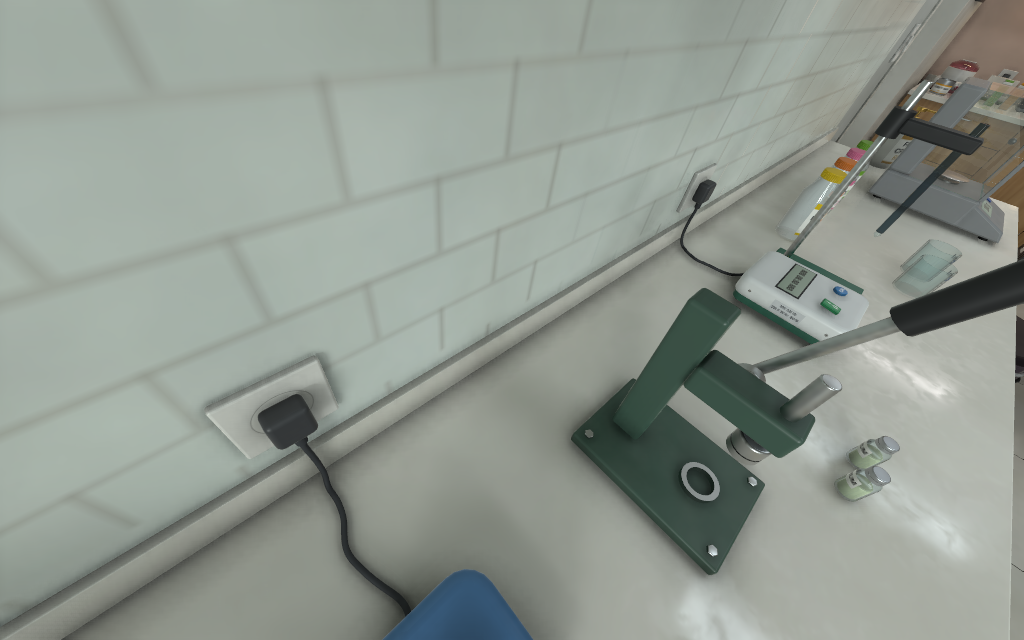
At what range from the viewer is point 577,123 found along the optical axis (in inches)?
14.93

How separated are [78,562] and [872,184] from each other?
6.313 feet

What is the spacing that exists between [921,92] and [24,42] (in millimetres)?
958

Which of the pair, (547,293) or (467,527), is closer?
(467,527)

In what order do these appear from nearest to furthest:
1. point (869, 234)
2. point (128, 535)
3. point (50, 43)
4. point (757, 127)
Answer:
point (50, 43) → point (128, 535) → point (757, 127) → point (869, 234)

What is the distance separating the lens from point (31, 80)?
0.142 metres

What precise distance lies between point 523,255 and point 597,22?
0.764 ft

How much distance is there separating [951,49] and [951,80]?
494 millimetres

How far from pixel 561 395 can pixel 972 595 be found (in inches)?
19.61

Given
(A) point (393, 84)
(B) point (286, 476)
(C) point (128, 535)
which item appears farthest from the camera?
(B) point (286, 476)

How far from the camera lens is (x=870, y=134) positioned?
2795 millimetres

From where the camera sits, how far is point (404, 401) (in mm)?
452

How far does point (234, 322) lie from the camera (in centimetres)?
25.6

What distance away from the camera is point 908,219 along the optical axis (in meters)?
1.085

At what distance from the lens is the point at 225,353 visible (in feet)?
0.870

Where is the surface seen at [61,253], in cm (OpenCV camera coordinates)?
(-21.4, -3.2, 17.7)

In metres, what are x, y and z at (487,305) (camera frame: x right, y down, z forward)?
(-0.031, -0.018, 0.473)

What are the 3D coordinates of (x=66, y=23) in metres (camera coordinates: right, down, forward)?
(-0.168, -0.112, 0.140)

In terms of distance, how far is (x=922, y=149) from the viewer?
3.435 feet

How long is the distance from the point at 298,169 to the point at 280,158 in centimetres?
1.1

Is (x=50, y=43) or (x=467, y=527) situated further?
(x=467, y=527)

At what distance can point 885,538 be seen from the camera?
1.458ft

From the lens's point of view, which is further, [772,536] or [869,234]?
[869,234]
